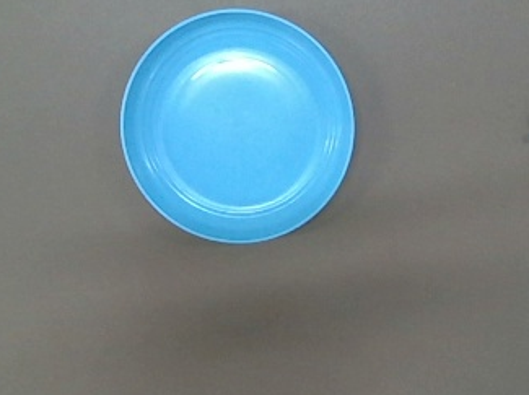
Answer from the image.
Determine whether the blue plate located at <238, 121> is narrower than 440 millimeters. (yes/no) yes
